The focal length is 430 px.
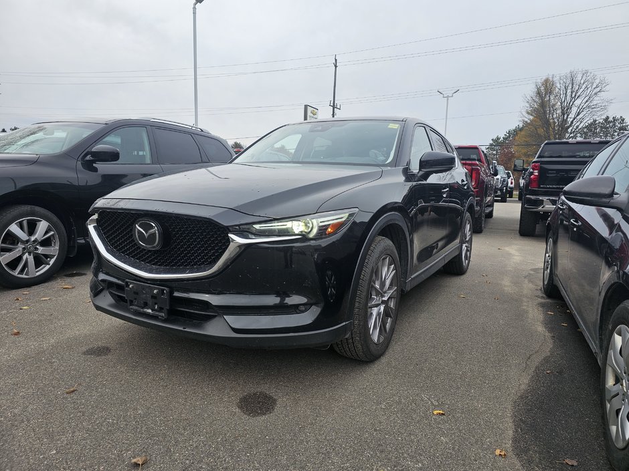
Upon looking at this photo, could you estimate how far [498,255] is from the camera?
6.68 meters

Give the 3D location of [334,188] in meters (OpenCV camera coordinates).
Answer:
(0.12, -0.28, 2.52)

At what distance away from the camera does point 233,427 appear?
2.08 m

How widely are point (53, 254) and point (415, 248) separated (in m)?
3.53

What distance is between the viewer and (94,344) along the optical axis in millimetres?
2957

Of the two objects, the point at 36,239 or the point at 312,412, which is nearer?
the point at 312,412

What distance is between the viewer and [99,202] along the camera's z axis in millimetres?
2684

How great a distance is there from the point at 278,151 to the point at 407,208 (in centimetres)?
138

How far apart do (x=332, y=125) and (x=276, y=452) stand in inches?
110

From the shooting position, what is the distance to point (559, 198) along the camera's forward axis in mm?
3979

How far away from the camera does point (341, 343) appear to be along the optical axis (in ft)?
8.42

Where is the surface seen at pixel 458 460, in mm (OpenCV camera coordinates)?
(634, 992, 1902)

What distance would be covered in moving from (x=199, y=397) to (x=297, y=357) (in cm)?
71

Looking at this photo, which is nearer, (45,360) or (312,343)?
(312,343)

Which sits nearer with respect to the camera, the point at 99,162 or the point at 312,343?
the point at 312,343

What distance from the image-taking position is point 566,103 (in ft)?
149

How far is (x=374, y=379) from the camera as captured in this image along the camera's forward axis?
2.57m

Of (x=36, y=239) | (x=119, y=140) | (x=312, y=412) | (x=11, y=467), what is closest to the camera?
(x=11, y=467)

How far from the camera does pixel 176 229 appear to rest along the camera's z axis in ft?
7.41

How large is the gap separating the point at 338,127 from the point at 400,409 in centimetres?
245

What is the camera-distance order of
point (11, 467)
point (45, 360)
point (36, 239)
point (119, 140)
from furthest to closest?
1. point (119, 140)
2. point (36, 239)
3. point (45, 360)
4. point (11, 467)

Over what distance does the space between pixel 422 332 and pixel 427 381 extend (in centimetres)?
80

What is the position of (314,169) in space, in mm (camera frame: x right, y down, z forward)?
(2, -466, 3041)
